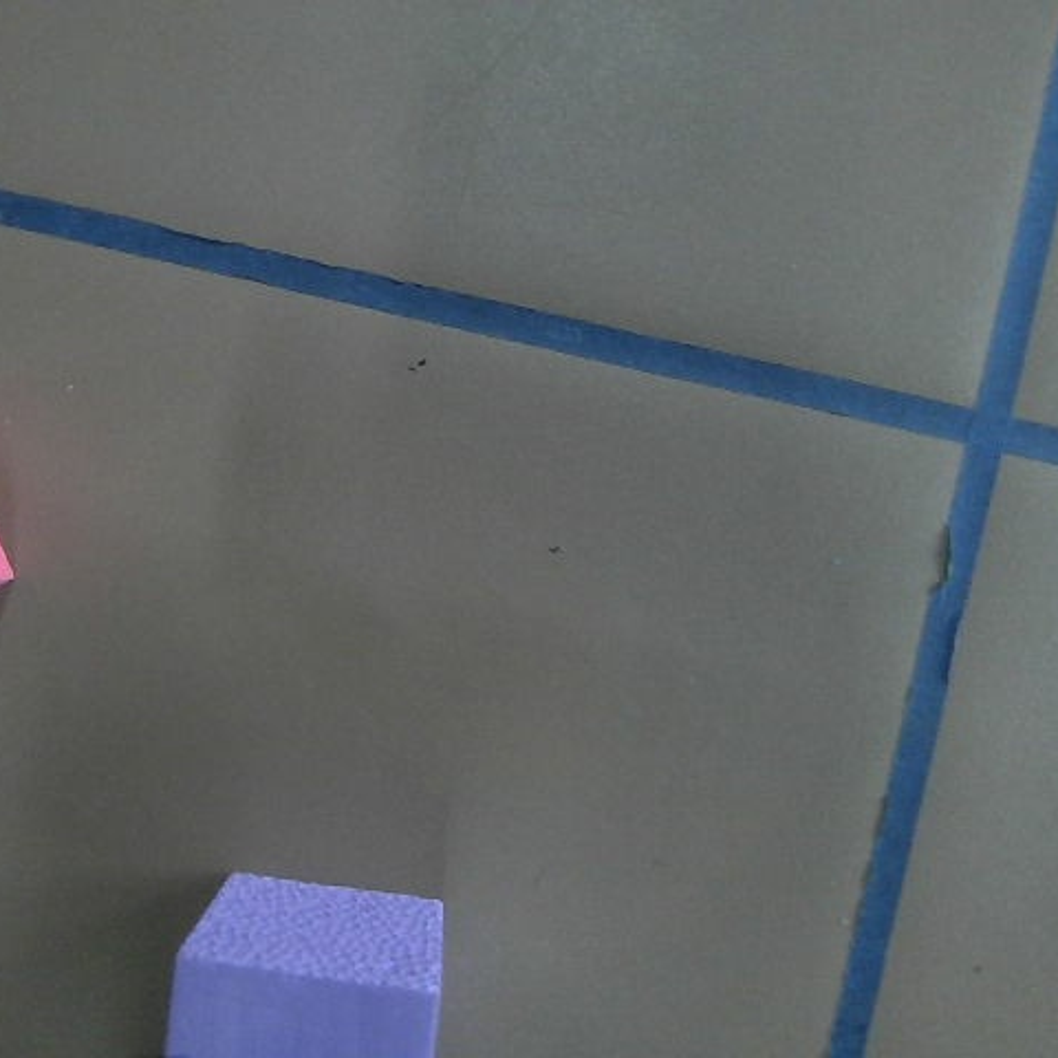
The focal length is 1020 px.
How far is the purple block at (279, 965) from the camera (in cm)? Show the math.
Physical size ≈ 6.0 cm
Opposite edges: (177, 965), (439, 965)
Size in pixels = 439 − 177 = 262 px
Distance = focal length × physical size ÷ size in pixels = 1020 × 6.0 ÷ 262 = 23.4 cm
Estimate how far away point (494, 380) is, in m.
0.29
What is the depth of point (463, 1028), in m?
0.28
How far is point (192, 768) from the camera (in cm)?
28.9
